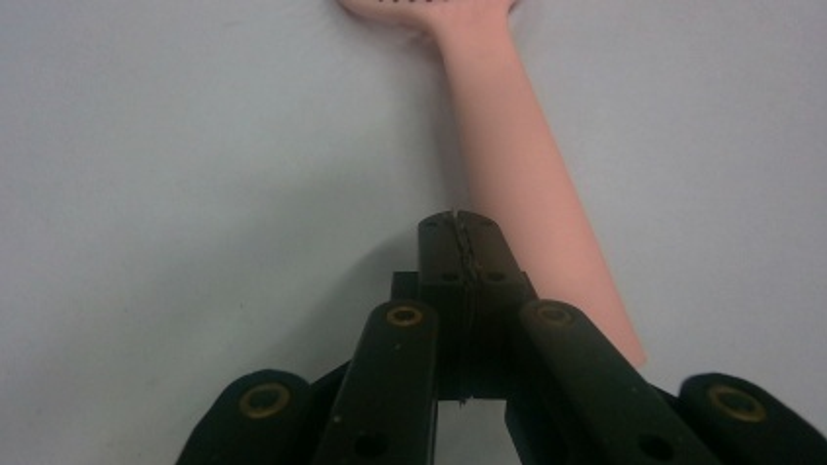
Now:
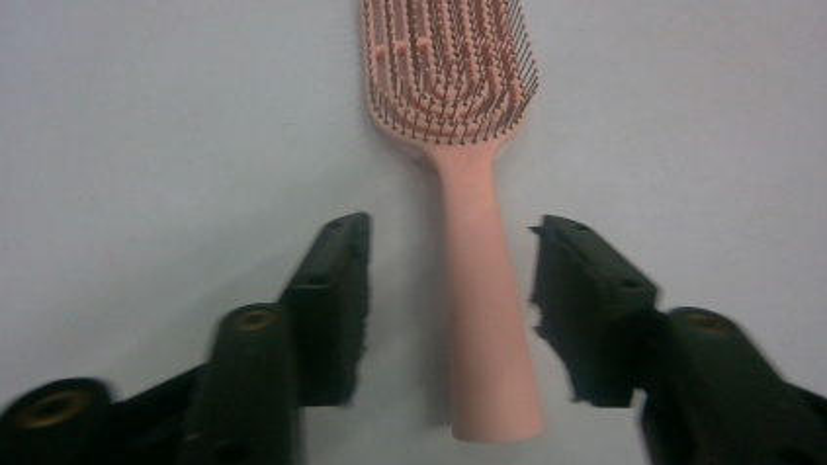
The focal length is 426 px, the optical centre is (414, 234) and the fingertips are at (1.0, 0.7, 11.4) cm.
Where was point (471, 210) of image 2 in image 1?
[486, 66]
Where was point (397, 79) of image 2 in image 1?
out of view
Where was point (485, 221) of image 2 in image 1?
[507, 75]
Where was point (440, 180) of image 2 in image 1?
[440, 45]
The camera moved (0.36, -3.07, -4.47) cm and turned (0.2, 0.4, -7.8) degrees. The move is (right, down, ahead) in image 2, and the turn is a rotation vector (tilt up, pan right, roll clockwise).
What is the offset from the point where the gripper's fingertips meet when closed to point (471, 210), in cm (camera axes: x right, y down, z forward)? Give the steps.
Match in image 1: (486, 66)
Lens distortion: small
With the camera's turn undone = (486, 66) rotated by (-0.2, -0.4, 7.8) degrees = (505, 79)
Disparity in y = 79 - 210 = -131 px
Pixels from centre = 79 - 234 = -155 px
Depth = (focal length * move down - pixels from centre * move ahead) / disparity = (426 * (-3.07) - (-155) * (-4.47)) / (-131) = (-1307.82 - 692.85) / (-131) = -2000.67 / (-131) = 15.3 cm
Right of the camera = (x - centre x) * depth / focal length = (471 - 414) * 15.3 / 426 = 2.0 cm
Down from the camera = (y - centre y) * depth / focal length = (210 - 234) * 15.3 / 426 = -0.9 cm
From the fingertips = (right, down, depth) - fingertips = (2.0, -0.9, 15.3) - (1.0, 0.7, 11.4) = (1.0, -1.6, 3.9) cm
Would the fingertips close on that exact spot? no
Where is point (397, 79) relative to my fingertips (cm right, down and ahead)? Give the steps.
Match in image 1: out of view, so can't triangulate
Estimated depth ~ 18.0 cm
Right of the camera = (x - centre x) * depth / focal length = (397 - 414) * 18.0 / 426 = -0.7 cm
Down from the camera = (y - centre y) * depth / focal length = (79 - 234) * 18.0 / 426 = -6.5 cm
From the fingertips = (right, down, depth) - fingertips = (-0.7, -6.5, 18.0) - (1.0, 0.7, 11.4) = (-1.7, -7.2, 6.6) cm
Would the fingertips close on that exact spot? no
